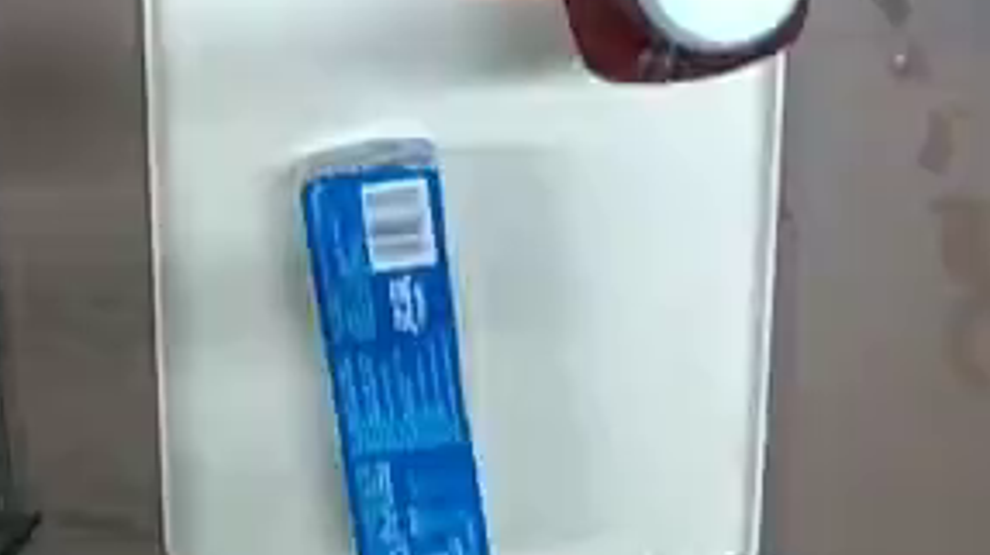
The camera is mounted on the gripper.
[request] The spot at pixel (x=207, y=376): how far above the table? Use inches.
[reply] 0.0
